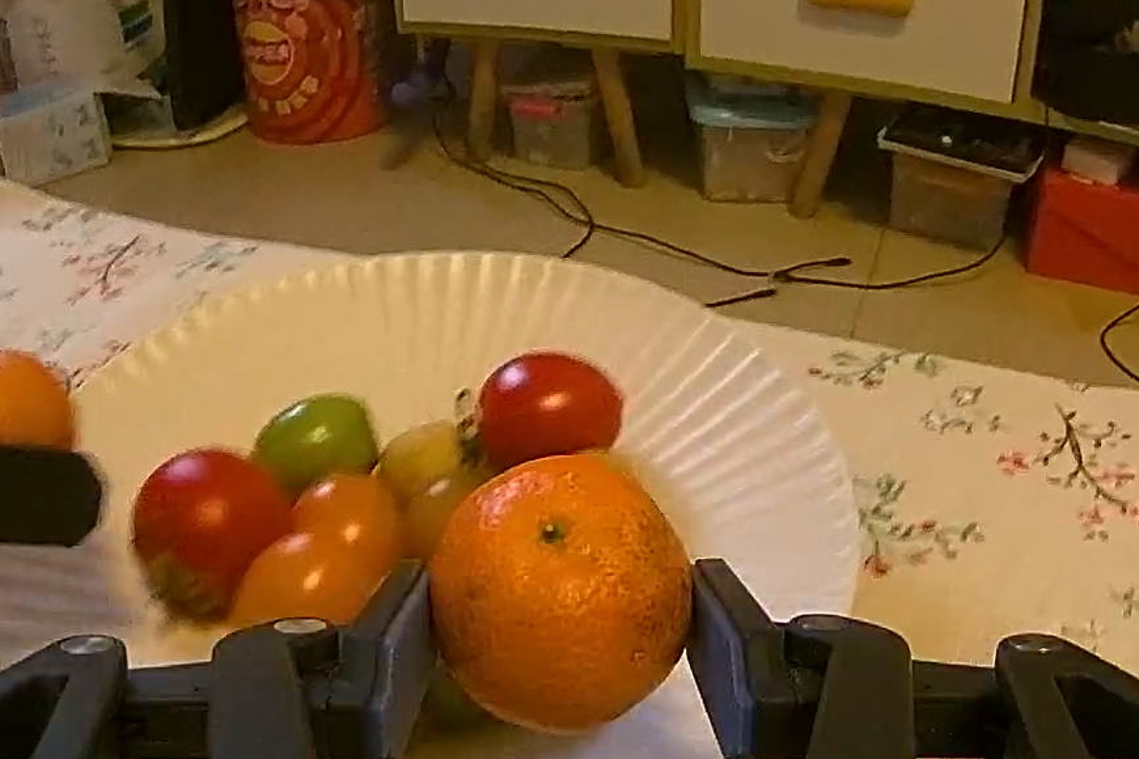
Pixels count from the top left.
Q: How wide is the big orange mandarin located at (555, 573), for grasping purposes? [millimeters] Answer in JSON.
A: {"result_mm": 36}
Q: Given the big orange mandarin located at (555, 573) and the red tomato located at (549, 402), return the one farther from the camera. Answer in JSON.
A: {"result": "red tomato"}
